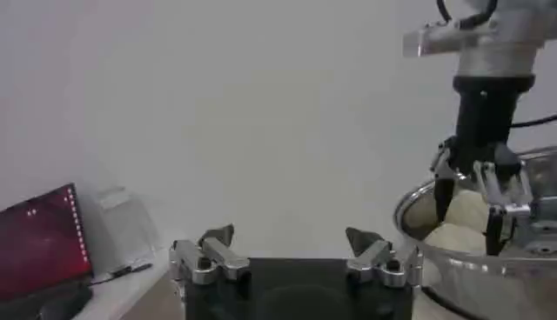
Work out how far the point at <341, 85> is from the camera's viewpoint. (in cm) Answer: 65.2
I'd like to know the distance between the point at <219, 159> and the point at <341, 85>. (in cm) Answer: 34.5
What distance separates the point at <123, 51> from the camera? (in cm) Answer: 72.9
For this image, determine the depth of the point at <296, 75>. (in cm) Answer: 66.6
Depth reading at the point at <224, 147>? (in cm) Answer: 72.2
Could you estimate how far the point at <272, 253> is from the camera? (in cm) Answer: 74.2
